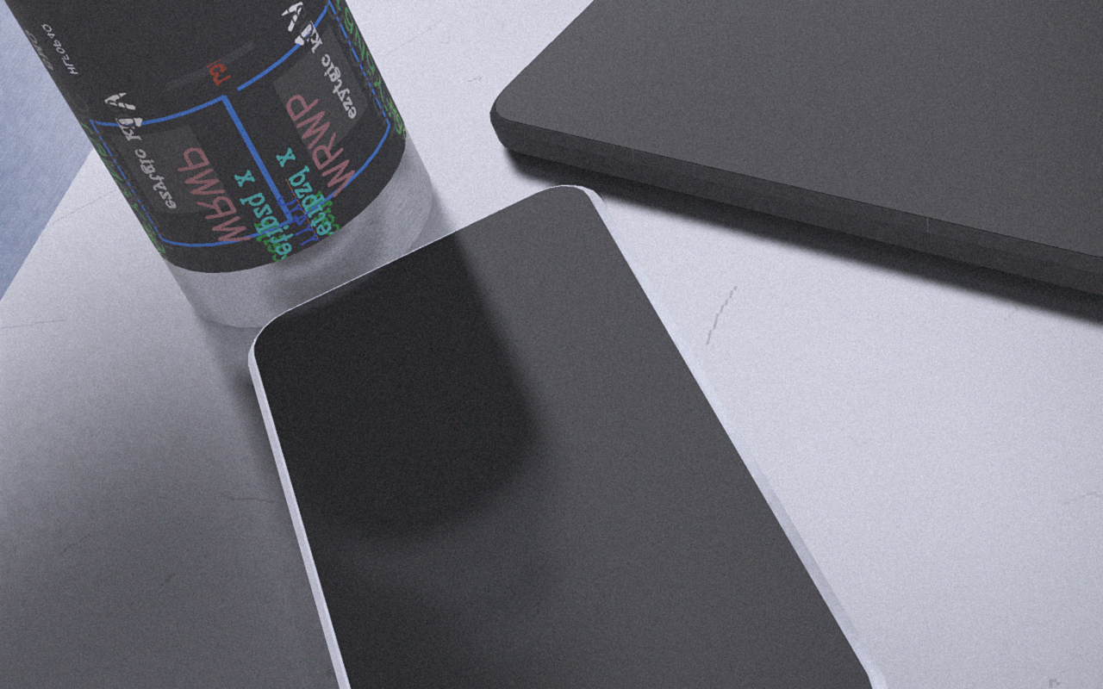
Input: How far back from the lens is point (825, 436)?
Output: Approximately 33.1 cm
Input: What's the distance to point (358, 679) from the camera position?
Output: Approximately 31.4 cm
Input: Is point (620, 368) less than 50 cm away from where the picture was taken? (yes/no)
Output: Yes
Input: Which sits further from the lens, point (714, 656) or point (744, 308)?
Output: Point (744, 308)
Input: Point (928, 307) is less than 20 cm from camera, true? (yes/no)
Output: No
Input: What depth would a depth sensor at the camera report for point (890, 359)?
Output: Approximately 33.8 cm
